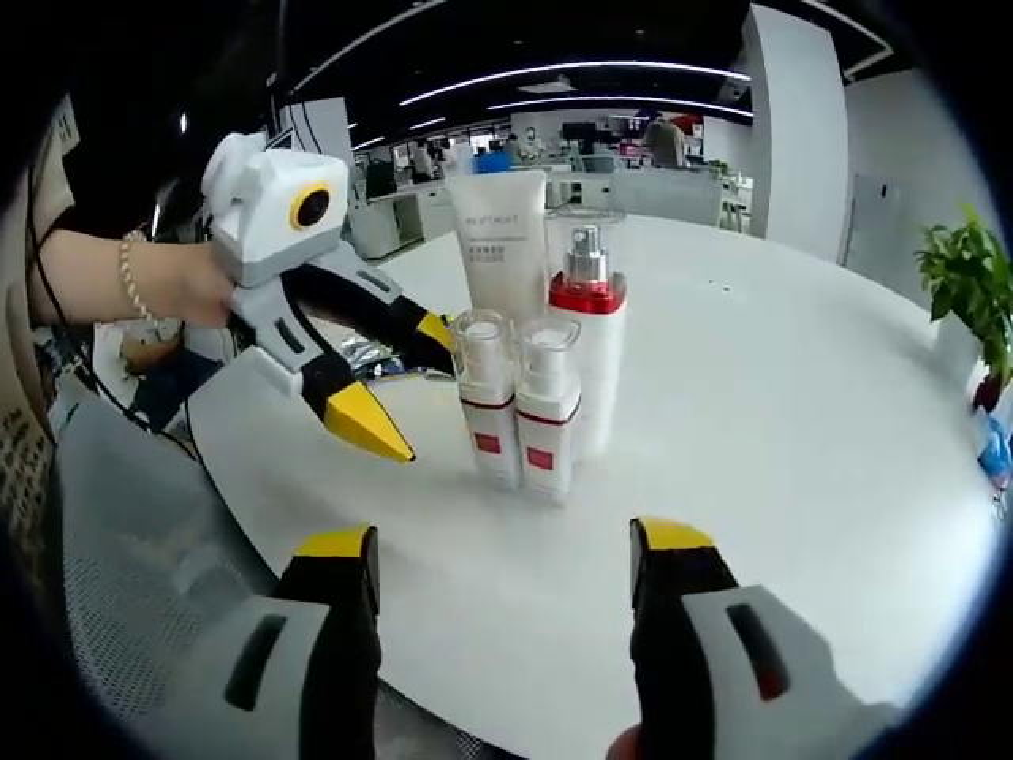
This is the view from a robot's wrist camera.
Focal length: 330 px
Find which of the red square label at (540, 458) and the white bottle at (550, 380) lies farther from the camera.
The red square label
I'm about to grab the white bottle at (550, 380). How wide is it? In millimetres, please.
28 millimetres
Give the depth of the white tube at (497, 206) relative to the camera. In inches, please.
6.5 inches
